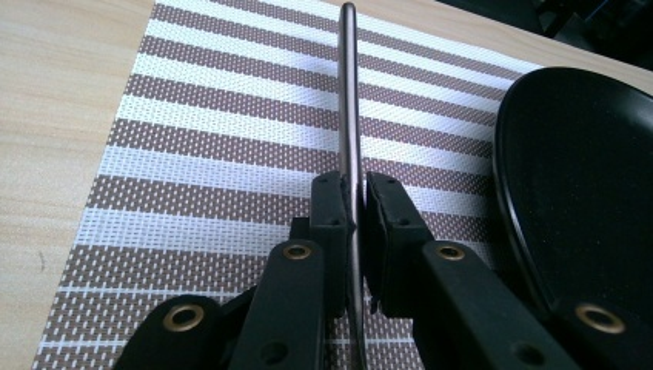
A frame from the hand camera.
The spot at pixel (518, 85) is less than 10 centimetres from camera, true? Answer yes or no.
No.
closer one? the plate at pixel (584, 178) / the spot at pixel (228, 74)
spot at pixel (228, 74)
How far away from the viewer does the spot at pixel (200, 171) sit, in cm? Just the number.
11.3
Which of these two is further from the camera: the spot at pixel (522, 327), the spot at pixel (176, 87)?
spot at pixel (176, 87)
distance from camera to the spot at pixel (507, 26), in cm? Just the number.
25.0
what is distance between the spot at pixel (228, 74) and the plate at pixel (584, 178)
In cm, please. Just the number.
17.5
Where along the depth axis is the spot at pixel (291, 282), counting from the camera, in cm? Just the number.
6.1
